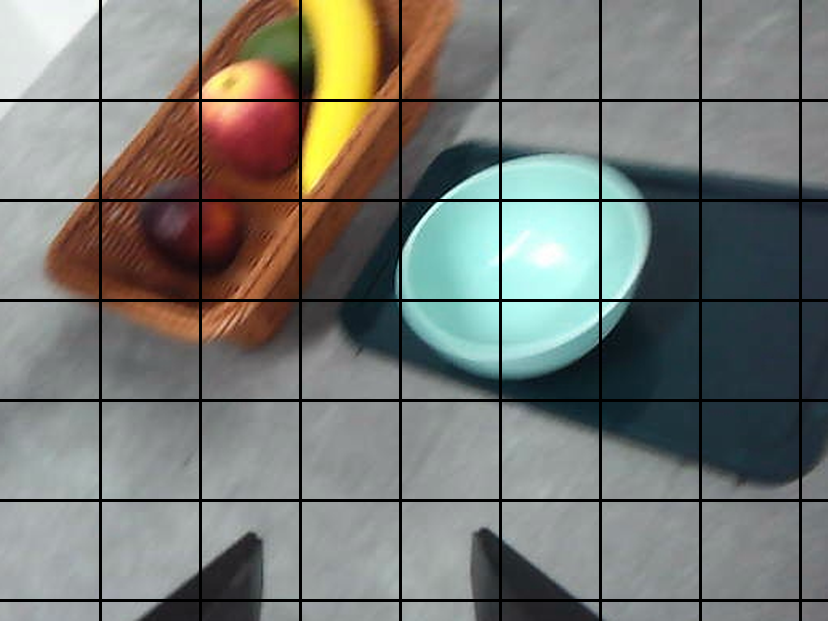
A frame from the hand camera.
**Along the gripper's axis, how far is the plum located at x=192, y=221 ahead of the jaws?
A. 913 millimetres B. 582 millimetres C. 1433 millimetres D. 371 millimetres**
D

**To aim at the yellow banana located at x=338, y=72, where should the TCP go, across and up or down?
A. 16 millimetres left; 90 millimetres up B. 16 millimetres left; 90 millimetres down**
A

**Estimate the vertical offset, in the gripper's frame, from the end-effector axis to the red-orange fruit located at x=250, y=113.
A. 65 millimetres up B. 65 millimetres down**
A

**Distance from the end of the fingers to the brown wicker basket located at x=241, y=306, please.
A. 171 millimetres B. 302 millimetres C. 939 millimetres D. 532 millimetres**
B

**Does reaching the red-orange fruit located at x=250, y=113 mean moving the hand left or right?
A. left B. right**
A

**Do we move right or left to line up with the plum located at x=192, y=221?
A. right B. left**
B

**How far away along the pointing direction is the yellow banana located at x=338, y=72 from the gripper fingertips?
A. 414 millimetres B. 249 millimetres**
A

